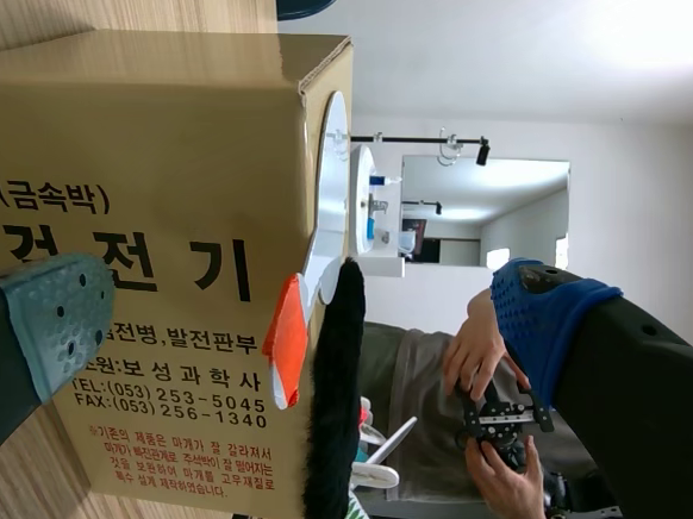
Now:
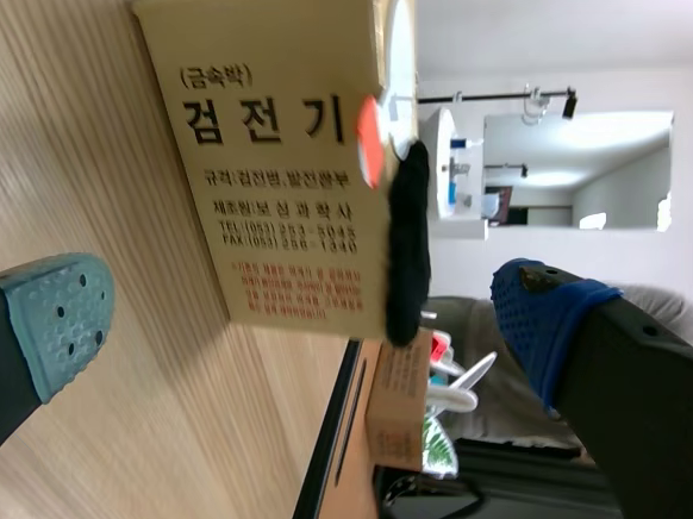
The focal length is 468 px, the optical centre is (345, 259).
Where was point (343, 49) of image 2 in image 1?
[250, 181]
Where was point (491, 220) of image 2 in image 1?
[407, 257]
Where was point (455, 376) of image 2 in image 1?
[375, 445]
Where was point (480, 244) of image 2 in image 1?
[397, 282]
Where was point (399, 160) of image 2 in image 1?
[325, 305]
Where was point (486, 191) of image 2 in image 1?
[403, 226]
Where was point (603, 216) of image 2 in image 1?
[507, 251]
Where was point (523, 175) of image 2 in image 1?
[437, 212]
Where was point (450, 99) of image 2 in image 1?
[371, 139]
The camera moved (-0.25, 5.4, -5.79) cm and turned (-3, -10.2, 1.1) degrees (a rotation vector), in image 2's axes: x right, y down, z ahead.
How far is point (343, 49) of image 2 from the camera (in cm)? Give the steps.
Match in image 1: (250, 181)
Lens distortion: small
Without the rotation = (250, 181) rotated by (3, 10.2, -1.1) degrees = (332, 158)
Shift in y = 158 − 49 = 109 px
Pixels from centre = 158 − 259 = -101 px
Depth = (focal length × move down − pixels from centre × move ahead) / shift = (468 × 5.4 − (-101) × (-5.79)) / 109 = (2527.2 − 584.79) / 109 = 1942.41 / 109 = 17.8 cm
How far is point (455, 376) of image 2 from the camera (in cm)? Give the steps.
Match in image 1: (375, 445)
Lens distortion: small
Without the rotation = (375, 445) rotated by (3, 10.2, -1.1) degrees = (463, 420)
Shift in y = 420 − 376 = 44 px
Pixels from centre = 420 − 259 = 161 px
Depth = (focal length × move down − pixels from centre × move ahead) / shift = (468 × 5.4 − 161 × (-5.79)) / 44 = (2527.2 − (-932.19)) / 44 = 3459.39 / 44 = 78.6 cm
